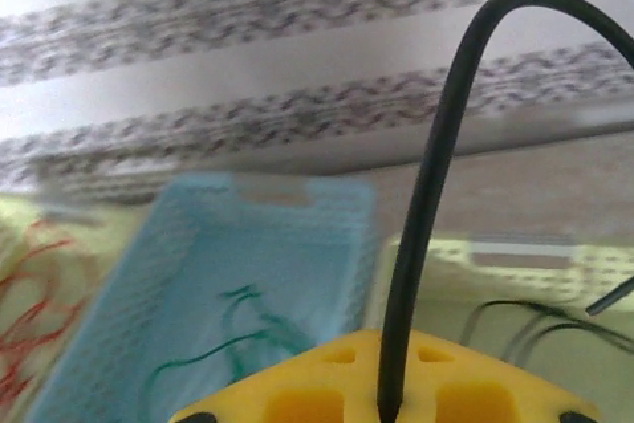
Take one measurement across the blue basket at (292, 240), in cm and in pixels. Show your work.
Actual size: about 29.1 cm
Opposite edges: (38, 396), (370, 188)
Size in the image = sqrt((370 - 38)^2 + (396 - 188)^2) = 392 px
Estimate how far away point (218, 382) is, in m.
0.442
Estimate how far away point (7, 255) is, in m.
0.557
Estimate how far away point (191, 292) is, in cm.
50.4
